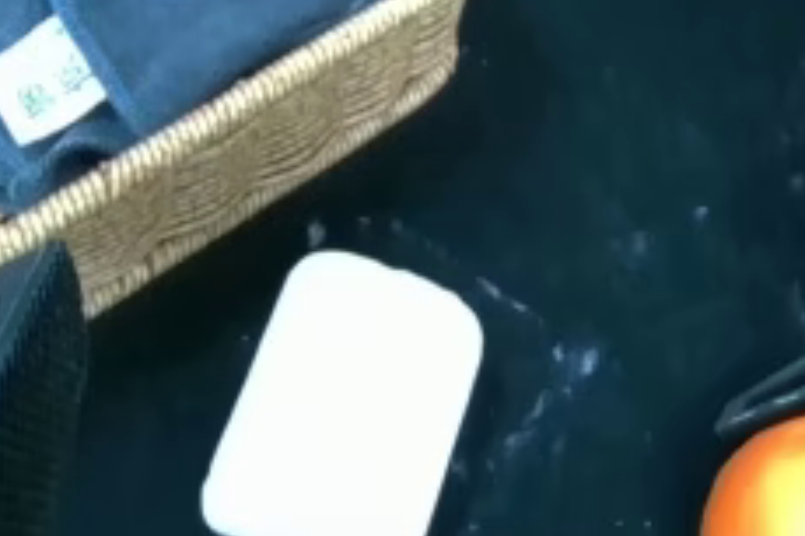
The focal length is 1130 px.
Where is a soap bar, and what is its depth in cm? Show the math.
Position in the image: (334, 457)
Edge pixels: (245, 383), (448, 451)
Apparent size = √((448 − 245)² + (451 − 383)²) = 214 px
Physical size ≈ 5.7 cm
Distance = focal length × physical size ÷ apparent size = 1130 × 5.7 ÷ 214 = 30.1 cm
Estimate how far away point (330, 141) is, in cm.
34.3
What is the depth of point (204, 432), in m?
0.320
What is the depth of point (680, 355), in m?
0.349
